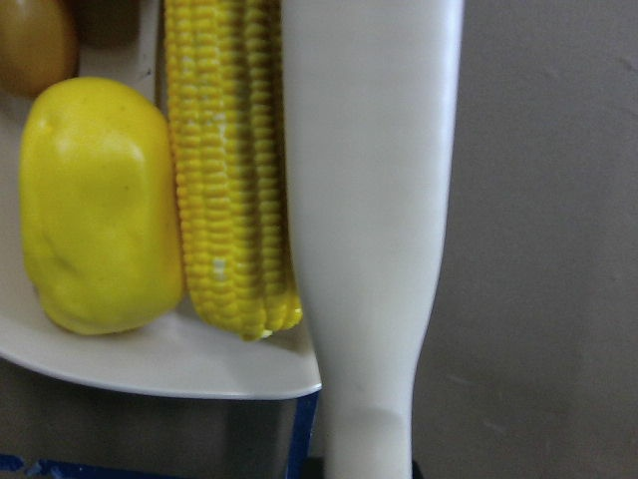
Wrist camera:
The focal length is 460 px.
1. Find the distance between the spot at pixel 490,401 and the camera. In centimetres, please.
22.9
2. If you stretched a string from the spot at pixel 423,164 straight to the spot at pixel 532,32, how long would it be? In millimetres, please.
124
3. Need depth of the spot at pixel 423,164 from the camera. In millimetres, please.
106
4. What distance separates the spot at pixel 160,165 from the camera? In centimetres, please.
15.3
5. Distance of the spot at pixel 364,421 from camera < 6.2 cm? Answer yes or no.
No.
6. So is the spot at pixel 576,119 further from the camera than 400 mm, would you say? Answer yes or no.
No.
